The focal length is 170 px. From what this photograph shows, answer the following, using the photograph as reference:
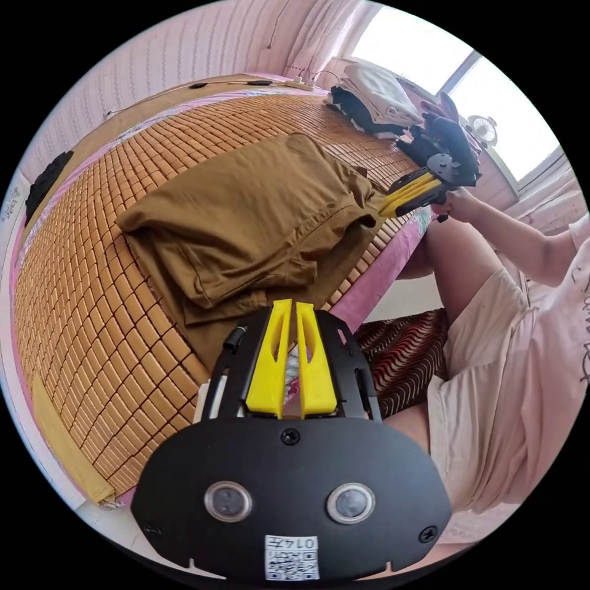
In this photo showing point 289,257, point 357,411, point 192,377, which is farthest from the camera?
point 289,257

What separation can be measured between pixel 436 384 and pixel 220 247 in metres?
0.46

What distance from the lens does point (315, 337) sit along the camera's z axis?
0.298 ft

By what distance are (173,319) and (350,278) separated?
0.876 ft

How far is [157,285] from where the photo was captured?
19.7 cm

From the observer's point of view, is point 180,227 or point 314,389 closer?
point 314,389

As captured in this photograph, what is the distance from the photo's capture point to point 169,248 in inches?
8.14

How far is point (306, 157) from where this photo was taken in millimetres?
319

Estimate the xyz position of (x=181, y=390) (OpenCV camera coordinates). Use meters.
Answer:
(-0.149, 0.115, 0.175)

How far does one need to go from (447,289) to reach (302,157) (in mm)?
487

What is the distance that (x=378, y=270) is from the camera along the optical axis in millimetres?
297

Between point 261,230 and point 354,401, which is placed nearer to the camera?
point 354,401

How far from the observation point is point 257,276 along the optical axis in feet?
0.73

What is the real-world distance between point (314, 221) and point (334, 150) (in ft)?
1.03

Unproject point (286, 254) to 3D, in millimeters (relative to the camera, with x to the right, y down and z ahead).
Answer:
(-16, -68, 250)

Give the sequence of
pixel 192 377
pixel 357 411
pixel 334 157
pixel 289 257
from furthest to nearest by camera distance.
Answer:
pixel 334 157
pixel 289 257
pixel 192 377
pixel 357 411

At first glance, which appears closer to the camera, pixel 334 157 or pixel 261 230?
pixel 261 230

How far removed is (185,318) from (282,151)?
40.0cm

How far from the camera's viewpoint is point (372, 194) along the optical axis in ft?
1.13

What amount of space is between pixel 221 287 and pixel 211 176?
230 millimetres

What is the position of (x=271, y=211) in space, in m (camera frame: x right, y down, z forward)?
(-0.043, -0.147, 0.263)

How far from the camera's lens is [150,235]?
202mm

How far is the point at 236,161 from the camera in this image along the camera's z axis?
0.27 metres
